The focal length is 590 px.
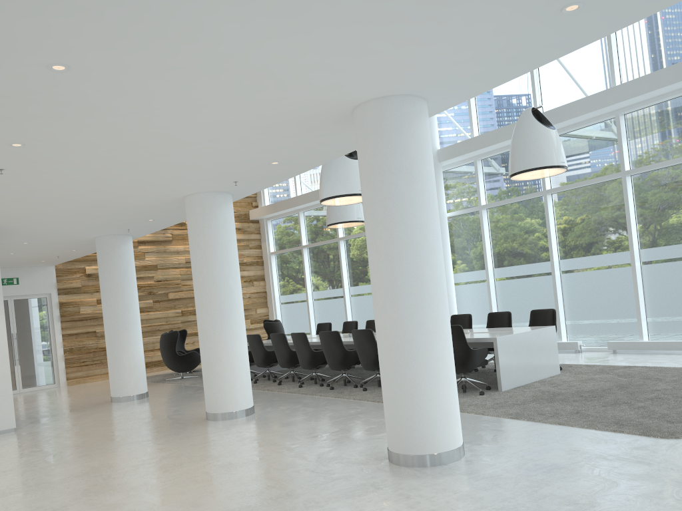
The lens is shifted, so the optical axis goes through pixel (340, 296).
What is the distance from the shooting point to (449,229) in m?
13.8

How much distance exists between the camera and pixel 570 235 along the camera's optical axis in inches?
452

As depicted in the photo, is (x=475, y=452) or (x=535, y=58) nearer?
(x=535, y=58)

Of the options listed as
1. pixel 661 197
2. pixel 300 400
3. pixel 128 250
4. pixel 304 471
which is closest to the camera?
pixel 304 471

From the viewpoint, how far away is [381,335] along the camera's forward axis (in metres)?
5.07

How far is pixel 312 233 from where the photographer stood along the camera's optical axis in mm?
17489

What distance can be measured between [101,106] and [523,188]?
31.4ft

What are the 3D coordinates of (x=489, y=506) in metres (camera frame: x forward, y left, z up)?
(3.88, -0.97, -1.38)

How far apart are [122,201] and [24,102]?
386 centimetres

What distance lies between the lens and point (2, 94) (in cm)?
406

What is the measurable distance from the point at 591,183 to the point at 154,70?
9099 millimetres

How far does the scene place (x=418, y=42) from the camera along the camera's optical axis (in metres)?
3.93

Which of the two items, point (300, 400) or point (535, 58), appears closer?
point (535, 58)

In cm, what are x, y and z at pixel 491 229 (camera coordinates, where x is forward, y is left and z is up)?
(1290, -330, 147)

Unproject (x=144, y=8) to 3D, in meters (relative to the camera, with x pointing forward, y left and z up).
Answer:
(3.14, 1.04, 1.53)

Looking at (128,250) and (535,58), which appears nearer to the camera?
(535,58)

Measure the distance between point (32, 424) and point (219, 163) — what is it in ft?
18.9

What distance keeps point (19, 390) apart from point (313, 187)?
9.40 metres

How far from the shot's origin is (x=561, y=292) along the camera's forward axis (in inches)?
460

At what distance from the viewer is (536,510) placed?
373 cm

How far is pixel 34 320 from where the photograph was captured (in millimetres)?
14801

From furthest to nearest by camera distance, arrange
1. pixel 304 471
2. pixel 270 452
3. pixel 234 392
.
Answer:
pixel 234 392 → pixel 270 452 → pixel 304 471

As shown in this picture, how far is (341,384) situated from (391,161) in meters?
5.81
